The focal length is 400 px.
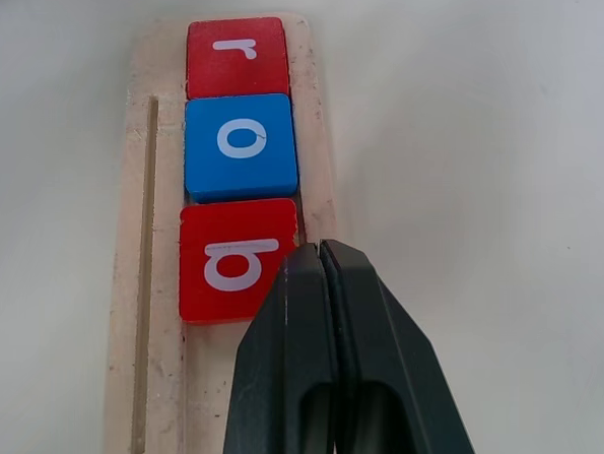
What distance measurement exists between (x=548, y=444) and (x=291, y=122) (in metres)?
0.107

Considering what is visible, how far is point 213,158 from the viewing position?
0.356 ft

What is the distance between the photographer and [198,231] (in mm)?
101

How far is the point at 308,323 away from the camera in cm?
6.3

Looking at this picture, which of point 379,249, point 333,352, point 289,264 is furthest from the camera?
point 379,249

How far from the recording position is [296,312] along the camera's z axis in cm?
6.5

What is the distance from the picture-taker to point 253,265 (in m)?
0.098

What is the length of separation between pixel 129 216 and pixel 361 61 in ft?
0.304

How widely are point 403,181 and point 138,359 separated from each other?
89 millimetres

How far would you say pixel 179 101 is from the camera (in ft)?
0.408

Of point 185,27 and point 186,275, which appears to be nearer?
point 186,275

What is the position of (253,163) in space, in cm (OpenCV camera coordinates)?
(-1.3, -1.7, 10.9)

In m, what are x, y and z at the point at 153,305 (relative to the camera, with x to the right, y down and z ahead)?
(-0.038, 0.020, 0.102)

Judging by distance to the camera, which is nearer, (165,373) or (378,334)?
(378,334)

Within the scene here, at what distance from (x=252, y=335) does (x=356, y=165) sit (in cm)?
7.4

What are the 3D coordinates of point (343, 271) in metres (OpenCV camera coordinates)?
(0.008, 0.008, 0.074)

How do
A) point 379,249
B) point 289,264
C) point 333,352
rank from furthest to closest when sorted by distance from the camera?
point 379,249, point 289,264, point 333,352

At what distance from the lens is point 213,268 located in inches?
3.83

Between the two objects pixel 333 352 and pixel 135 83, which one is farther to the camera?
pixel 135 83

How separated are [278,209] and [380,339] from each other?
50 mm

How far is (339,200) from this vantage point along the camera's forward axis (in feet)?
0.394

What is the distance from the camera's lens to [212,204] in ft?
0.339
